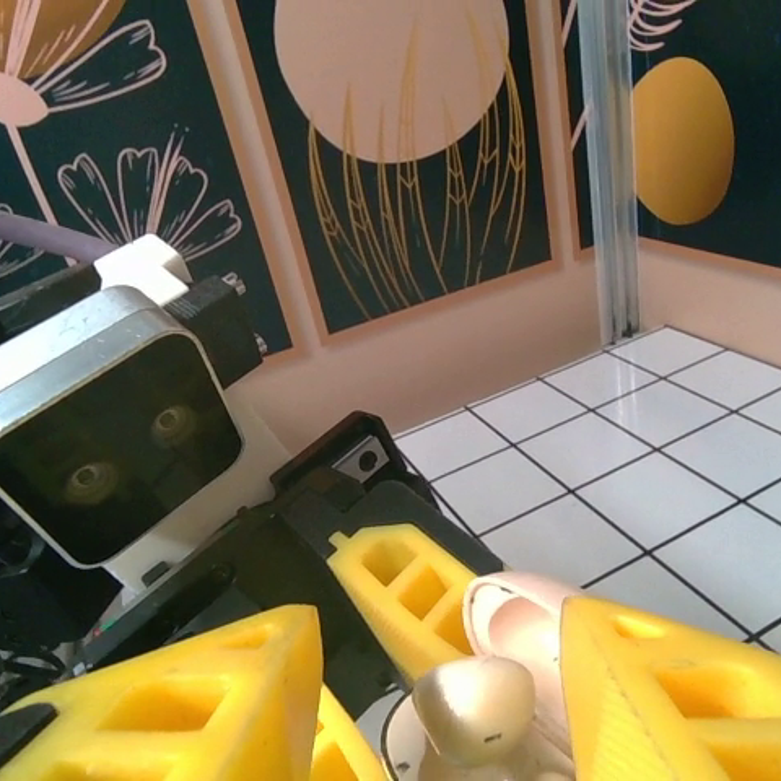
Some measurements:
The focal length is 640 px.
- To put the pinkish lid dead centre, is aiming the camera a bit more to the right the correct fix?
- Yes
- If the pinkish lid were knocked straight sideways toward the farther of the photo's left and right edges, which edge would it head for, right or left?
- Left
